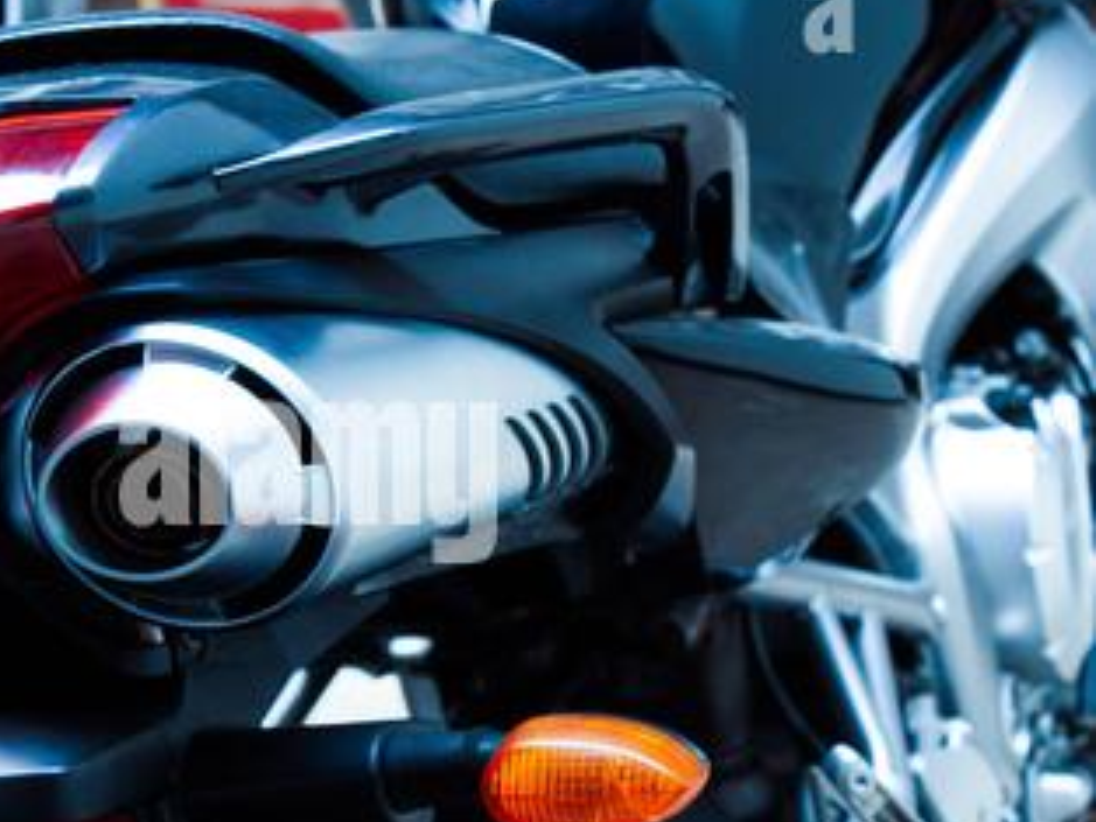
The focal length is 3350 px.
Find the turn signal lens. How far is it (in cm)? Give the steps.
Location: (590, 778)
Edge pixels: (484, 785), (705, 771)
Size in the image = √((705 − 484)² + (785 − 771)²) = 221 px
Physical size ≈ 8.6 cm
Distance = focal length × physical size / size in the image = 3350 × 8.6 / 221 = 130.4 cm
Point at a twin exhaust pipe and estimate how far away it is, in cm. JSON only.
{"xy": [141, 477], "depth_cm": 124.1}
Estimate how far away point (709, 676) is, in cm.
175.9
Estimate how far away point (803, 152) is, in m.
1.83
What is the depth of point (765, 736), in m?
1.83
